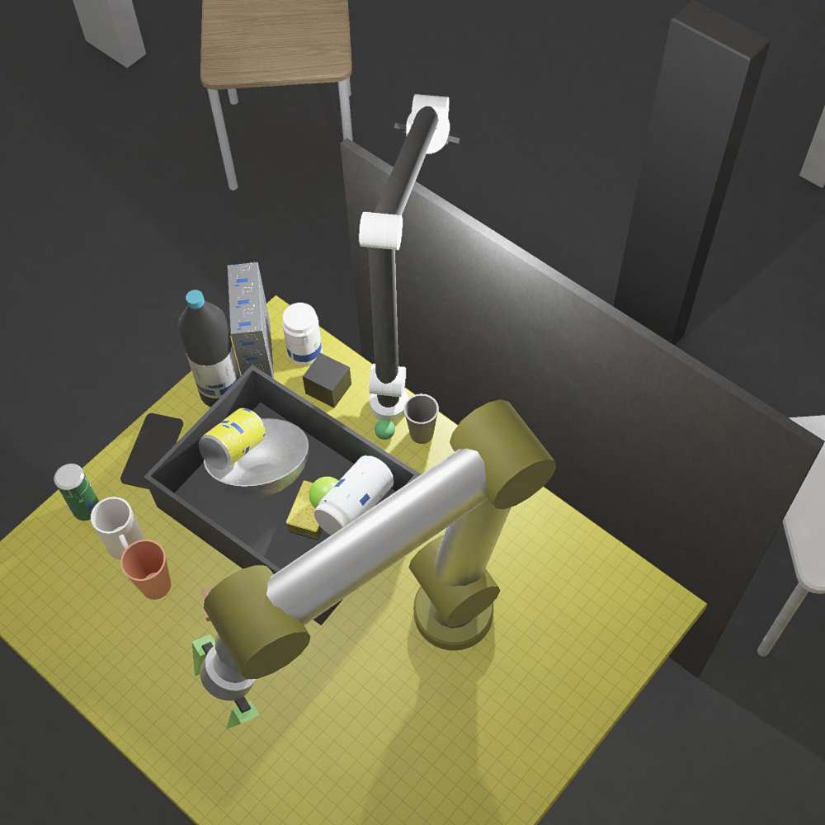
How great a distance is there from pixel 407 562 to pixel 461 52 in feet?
8.20

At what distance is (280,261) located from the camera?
3.76m

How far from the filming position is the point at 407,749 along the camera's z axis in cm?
206.1

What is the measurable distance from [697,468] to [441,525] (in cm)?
81.4

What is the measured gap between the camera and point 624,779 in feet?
9.59

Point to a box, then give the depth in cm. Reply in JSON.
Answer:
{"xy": [327, 380], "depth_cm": 237.1}

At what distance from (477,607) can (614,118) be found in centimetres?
244.7

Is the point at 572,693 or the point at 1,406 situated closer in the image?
the point at 572,693

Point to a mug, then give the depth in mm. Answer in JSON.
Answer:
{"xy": [112, 520], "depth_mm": 2256}

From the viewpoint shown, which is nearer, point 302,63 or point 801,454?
point 801,454

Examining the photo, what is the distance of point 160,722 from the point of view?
2.09 meters

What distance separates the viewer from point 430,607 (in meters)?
2.15

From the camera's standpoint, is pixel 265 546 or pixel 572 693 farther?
pixel 265 546

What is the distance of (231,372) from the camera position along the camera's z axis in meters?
2.34

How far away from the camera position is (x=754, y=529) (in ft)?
7.80

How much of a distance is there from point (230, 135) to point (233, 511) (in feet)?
6.81

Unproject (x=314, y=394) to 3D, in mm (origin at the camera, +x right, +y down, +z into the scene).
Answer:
(-193, -35, 2413)

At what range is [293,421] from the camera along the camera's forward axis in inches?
93.94

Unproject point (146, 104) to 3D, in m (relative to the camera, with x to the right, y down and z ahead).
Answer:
(-0.896, -1.038, 4.120)
